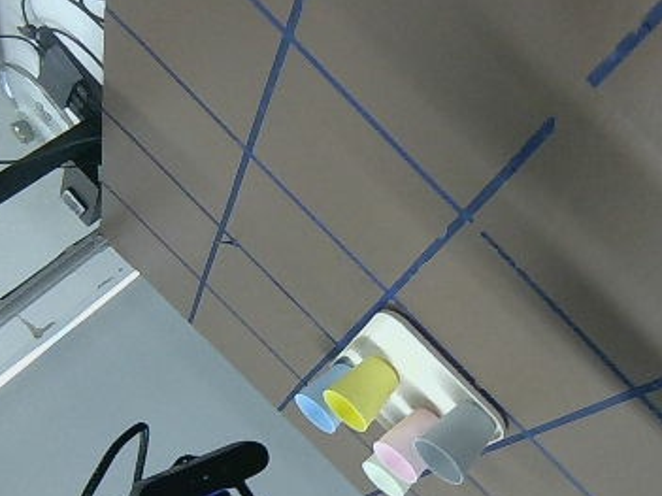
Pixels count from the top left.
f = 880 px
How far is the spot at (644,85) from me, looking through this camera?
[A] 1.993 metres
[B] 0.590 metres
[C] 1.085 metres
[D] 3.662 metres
B
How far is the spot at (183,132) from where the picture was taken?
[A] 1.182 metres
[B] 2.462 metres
A
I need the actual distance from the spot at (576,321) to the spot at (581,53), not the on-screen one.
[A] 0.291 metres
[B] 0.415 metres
A
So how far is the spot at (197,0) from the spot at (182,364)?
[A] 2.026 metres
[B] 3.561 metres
A
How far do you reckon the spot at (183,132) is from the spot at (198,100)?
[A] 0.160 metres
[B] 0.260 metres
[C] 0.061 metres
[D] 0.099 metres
D
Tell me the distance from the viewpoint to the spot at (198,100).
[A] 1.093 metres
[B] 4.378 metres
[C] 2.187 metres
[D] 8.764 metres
A
